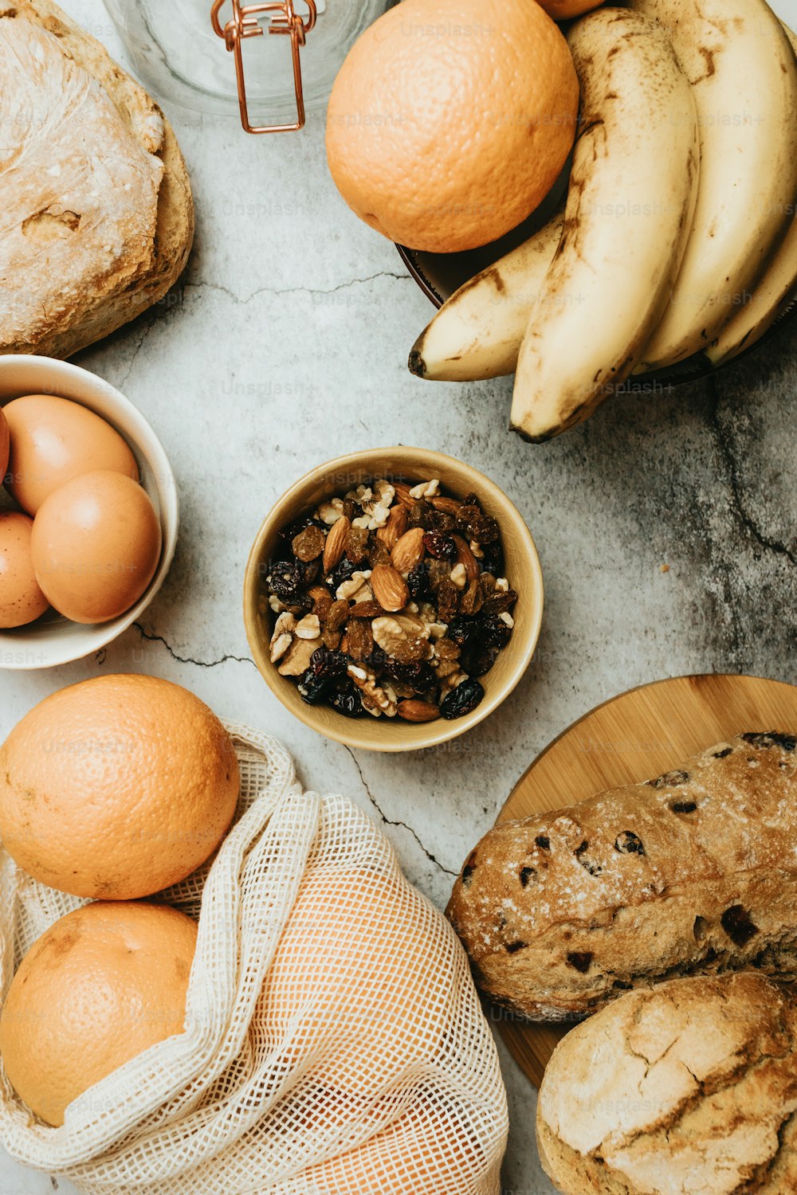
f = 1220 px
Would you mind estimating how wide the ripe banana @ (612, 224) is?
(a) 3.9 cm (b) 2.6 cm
(a) 3.9 cm
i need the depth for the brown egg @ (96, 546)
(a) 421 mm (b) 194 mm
(a) 421 mm
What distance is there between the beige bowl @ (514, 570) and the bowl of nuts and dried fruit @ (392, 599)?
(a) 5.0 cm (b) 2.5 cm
(a) 5.0 cm
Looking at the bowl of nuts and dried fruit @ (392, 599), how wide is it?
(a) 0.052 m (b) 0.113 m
(b) 0.113 m
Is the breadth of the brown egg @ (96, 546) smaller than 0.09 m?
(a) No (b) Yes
(b) Yes
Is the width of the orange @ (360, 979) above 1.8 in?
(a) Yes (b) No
(a) Yes
